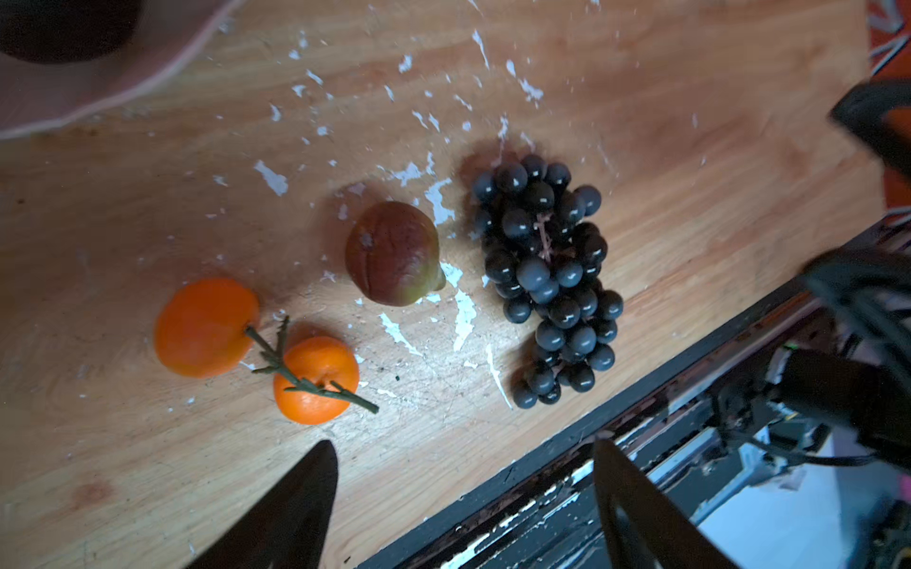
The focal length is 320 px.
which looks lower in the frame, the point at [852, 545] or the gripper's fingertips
the point at [852, 545]
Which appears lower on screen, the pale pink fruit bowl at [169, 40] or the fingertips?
the fingertips
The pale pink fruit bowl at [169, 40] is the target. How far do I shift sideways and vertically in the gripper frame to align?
112 millimetres left; 108 millimetres up
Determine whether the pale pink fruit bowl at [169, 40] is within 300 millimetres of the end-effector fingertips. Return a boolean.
true
